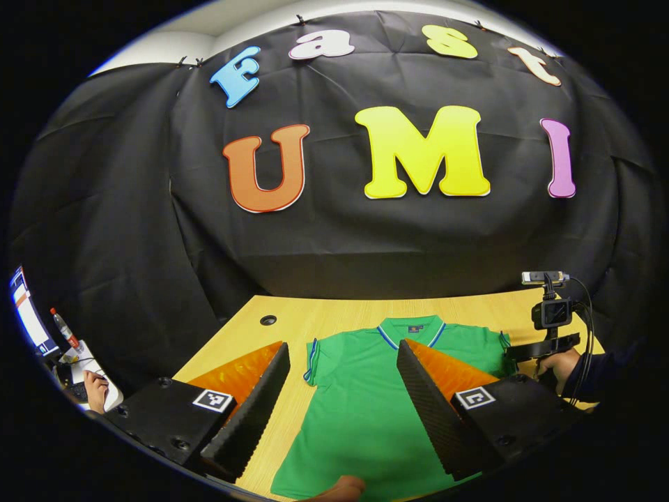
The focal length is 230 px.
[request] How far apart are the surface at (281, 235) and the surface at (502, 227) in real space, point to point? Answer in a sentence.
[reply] The surface at (281, 235) and the surface at (502, 227) are 634 mm apart.
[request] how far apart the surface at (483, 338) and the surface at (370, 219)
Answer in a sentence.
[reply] The straight-line distance between the surface at (483, 338) and the surface at (370, 219) is 439 mm.
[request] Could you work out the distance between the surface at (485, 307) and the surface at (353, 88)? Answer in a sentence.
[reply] The actual distance between the surface at (485, 307) and the surface at (353, 88) is close to 791 mm.
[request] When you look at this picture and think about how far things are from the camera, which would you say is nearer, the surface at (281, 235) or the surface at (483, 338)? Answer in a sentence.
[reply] In this photo, of the surface at (281, 235) and the surface at (483, 338), the one closer to the camera is the surface at (483, 338).
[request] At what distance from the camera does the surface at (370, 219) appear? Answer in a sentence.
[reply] Relative to the camera, the surface at (370, 219) sits at a depth of 568 mm.
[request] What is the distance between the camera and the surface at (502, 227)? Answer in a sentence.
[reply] The picture puts the surface at (502, 227) at a depth of 476 mm.
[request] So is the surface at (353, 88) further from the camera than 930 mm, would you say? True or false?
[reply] false
